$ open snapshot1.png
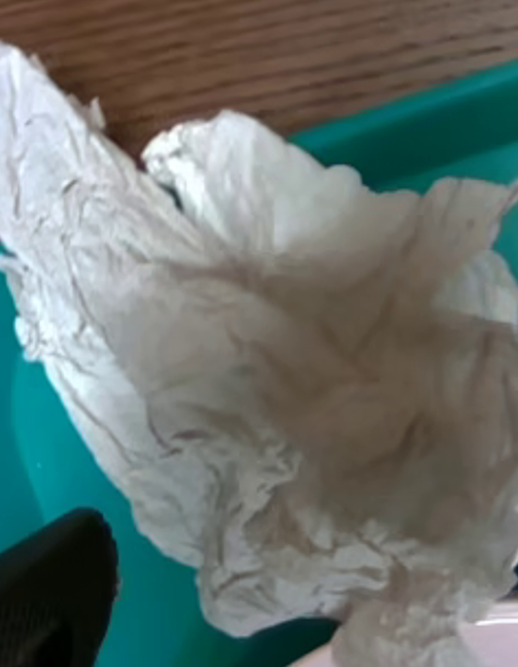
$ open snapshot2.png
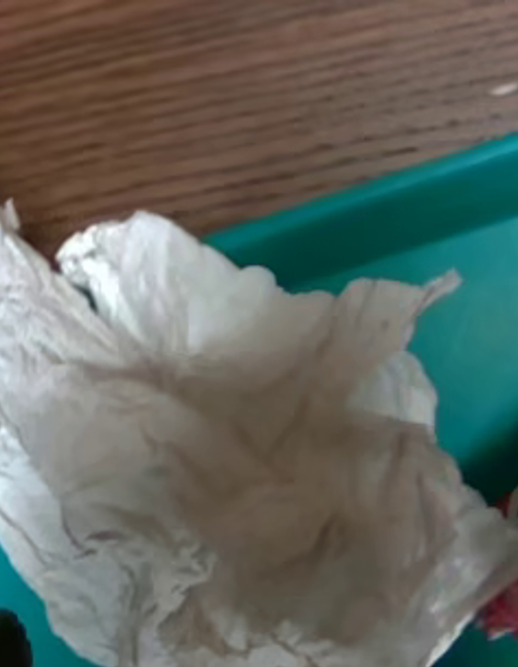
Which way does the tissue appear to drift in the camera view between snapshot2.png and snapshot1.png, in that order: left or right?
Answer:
right
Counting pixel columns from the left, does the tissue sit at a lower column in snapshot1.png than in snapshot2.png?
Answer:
no
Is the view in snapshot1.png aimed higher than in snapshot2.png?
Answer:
no
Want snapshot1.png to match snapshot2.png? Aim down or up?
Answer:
up
